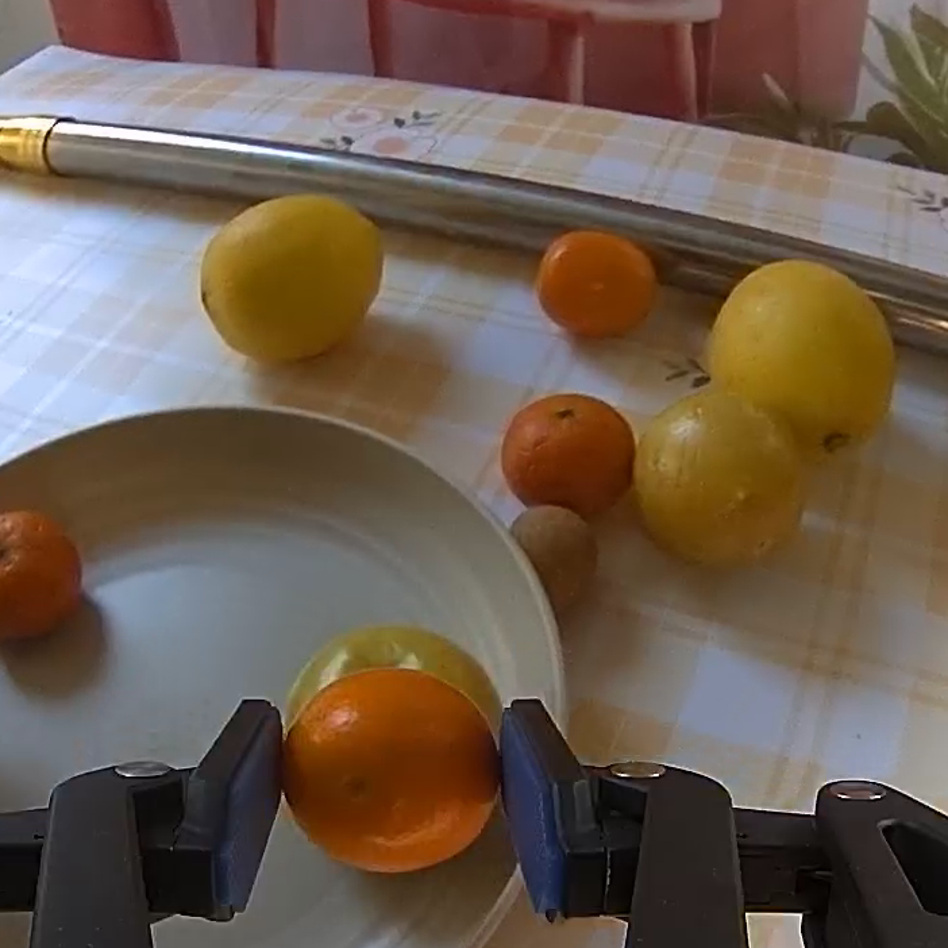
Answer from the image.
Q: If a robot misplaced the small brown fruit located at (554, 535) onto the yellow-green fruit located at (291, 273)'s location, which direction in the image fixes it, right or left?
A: Right
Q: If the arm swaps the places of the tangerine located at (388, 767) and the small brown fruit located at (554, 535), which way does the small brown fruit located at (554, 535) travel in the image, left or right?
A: Left
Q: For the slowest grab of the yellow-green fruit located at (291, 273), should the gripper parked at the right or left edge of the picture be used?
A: Right
